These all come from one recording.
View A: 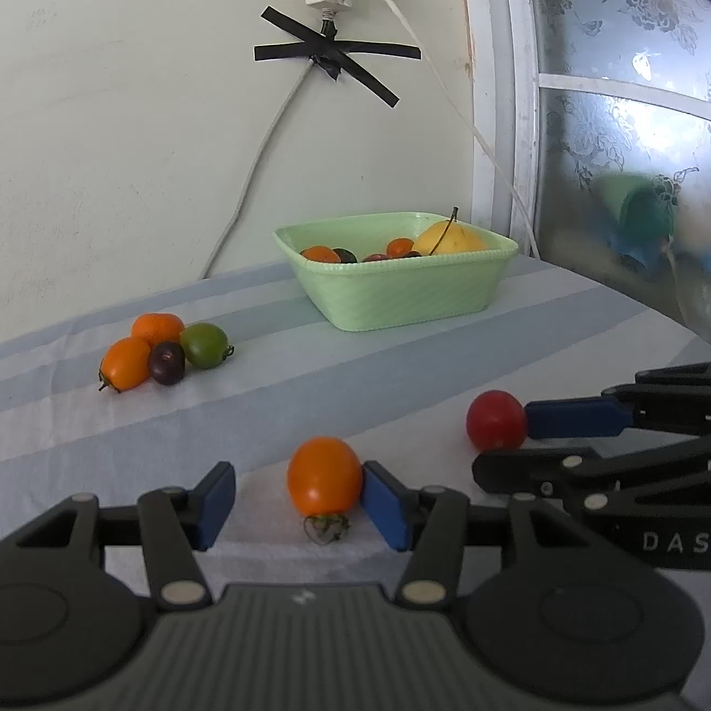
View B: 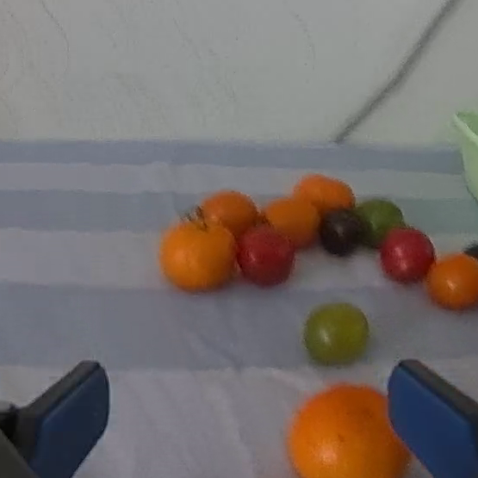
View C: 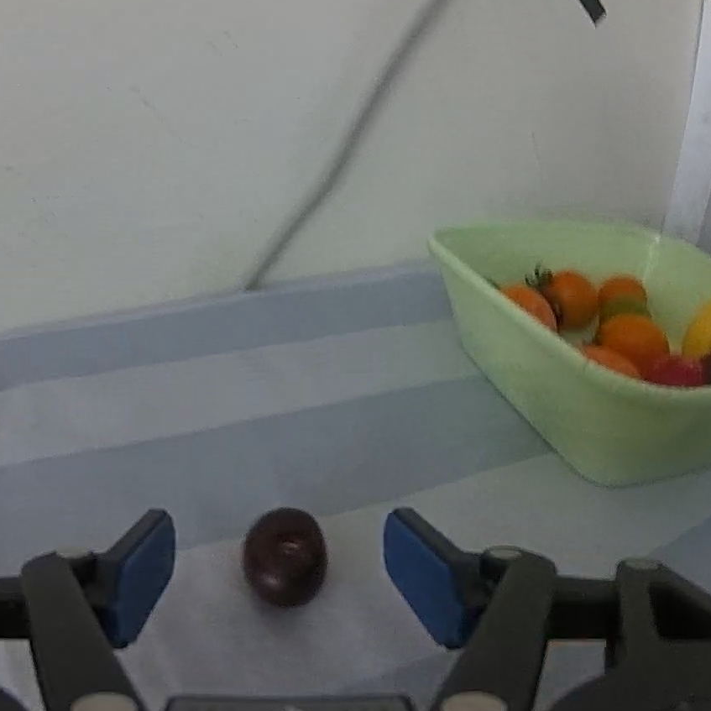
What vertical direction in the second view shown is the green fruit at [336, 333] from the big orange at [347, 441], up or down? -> up
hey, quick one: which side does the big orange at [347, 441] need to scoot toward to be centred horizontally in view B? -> left
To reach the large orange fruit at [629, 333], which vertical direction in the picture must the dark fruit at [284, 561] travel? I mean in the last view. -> up
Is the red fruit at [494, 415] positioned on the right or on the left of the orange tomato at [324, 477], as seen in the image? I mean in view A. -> right
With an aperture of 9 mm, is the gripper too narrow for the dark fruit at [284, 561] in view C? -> Yes
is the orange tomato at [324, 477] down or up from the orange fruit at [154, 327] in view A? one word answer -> down
